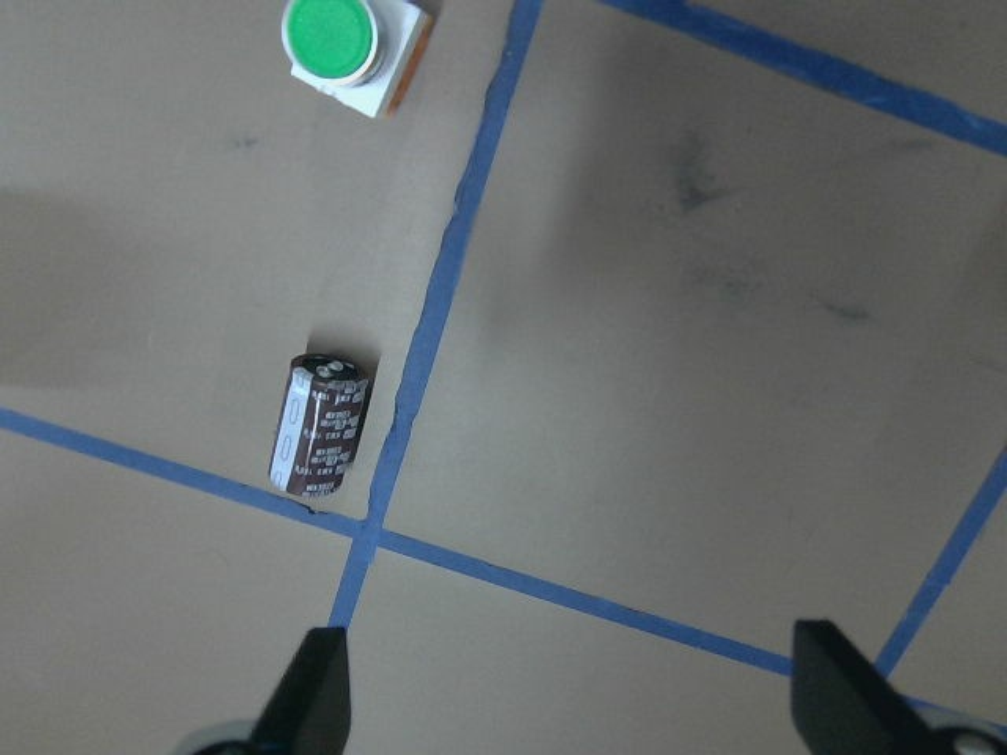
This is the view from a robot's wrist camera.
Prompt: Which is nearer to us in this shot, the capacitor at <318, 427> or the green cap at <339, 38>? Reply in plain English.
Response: Of the capacitor at <318, 427> and the green cap at <339, 38>, the one in front from the camera's view is the green cap.

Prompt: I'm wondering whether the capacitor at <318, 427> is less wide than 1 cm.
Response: No.

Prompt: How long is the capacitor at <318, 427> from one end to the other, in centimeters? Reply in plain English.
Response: The longest side of the capacitor at <318, 427> is approximately 5.6 cm.

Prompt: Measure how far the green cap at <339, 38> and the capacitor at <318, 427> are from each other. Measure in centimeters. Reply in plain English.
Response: The estimated distance from the capacitor at <318, 427> to the green cap at <339, 38> is 13.7 cm.

